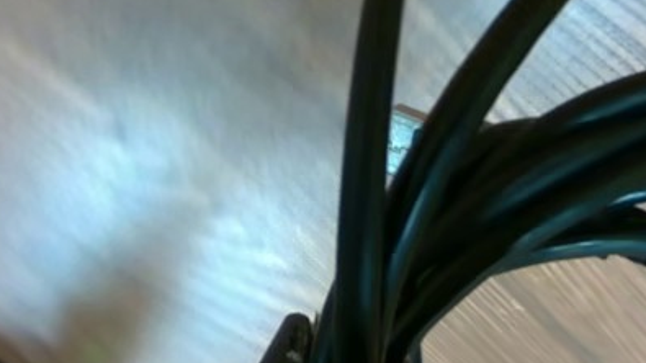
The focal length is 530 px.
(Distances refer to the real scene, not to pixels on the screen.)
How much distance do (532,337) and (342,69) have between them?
210 mm

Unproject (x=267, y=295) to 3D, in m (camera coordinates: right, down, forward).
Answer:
(-0.034, 0.070, 0.337)

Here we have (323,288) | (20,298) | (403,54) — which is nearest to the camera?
(403,54)

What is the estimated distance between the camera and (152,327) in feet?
1.164

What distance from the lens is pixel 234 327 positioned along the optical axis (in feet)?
1.147

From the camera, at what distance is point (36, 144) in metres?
0.304

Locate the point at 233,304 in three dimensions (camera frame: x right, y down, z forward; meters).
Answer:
(-0.056, 0.078, 0.342)

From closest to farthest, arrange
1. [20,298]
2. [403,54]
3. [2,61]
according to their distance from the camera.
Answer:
[403,54], [2,61], [20,298]

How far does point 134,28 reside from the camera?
27.1cm

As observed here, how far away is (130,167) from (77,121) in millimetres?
37

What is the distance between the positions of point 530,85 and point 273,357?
23.3cm

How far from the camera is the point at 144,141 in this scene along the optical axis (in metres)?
0.297

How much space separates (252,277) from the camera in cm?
33.1

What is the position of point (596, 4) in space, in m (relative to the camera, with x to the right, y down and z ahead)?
(0.133, -0.086, 0.247)

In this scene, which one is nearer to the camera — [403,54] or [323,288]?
[403,54]

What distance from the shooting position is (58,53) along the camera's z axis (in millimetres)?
279

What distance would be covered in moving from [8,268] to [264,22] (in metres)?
0.229

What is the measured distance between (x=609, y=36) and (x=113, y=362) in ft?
1.194

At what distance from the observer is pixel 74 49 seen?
0.278 meters

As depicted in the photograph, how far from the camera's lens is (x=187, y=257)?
0.329 m

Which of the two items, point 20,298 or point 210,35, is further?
point 20,298

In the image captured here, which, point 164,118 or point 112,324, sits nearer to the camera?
point 164,118

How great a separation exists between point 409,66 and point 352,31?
34 millimetres
